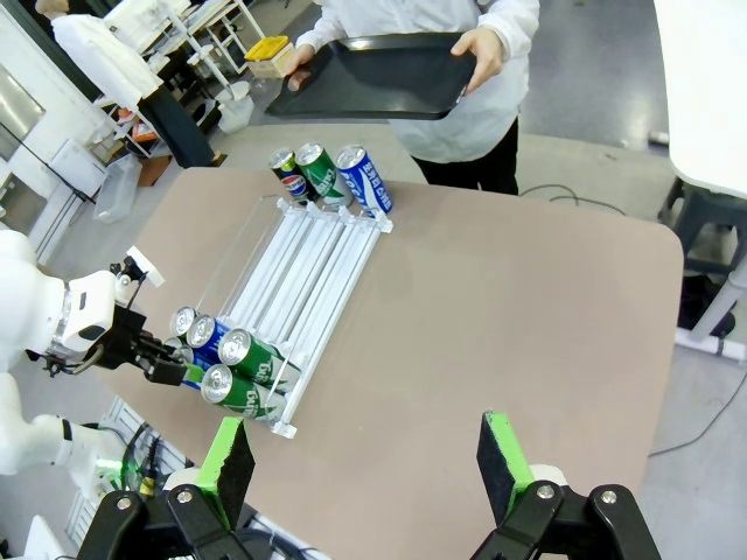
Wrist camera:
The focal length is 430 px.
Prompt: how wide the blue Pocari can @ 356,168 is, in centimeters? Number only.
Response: 4.6

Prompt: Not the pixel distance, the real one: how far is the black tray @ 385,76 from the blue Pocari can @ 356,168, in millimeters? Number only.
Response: 153

